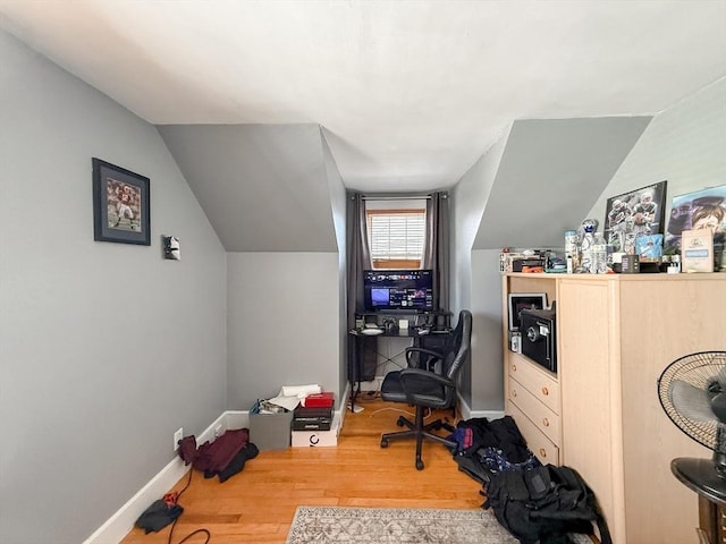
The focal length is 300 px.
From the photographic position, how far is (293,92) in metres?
1.58

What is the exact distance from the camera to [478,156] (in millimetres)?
2520

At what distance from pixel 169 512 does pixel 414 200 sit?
132 inches

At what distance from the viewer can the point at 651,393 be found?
1.43 m

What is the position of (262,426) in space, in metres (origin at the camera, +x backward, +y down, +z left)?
(-2.42, 1.23, 0.80)

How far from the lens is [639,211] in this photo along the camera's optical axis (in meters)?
1.98

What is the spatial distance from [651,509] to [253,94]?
2.81m

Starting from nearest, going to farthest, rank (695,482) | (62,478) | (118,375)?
1. (695,482)
2. (62,478)
3. (118,375)

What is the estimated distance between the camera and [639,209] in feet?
6.50

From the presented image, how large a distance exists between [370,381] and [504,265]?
6.36 ft

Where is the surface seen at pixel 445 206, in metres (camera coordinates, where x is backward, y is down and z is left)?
(-3.47, -0.74, -0.94)

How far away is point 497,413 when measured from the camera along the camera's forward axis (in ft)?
8.98

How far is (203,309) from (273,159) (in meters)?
1.30

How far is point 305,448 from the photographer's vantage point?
2441 mm

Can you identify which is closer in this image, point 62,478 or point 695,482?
point 695,482

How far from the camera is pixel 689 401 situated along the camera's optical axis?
1146mm

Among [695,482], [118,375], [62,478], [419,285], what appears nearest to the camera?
[695,482]

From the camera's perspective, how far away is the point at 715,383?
110 centimetres

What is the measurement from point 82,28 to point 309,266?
190 centimetres

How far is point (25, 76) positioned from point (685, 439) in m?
3.26

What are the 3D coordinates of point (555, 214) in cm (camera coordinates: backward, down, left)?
(-249, -47, -157)

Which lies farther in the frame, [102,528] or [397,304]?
[397,304]

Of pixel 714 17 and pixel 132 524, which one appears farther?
pixel 132 524
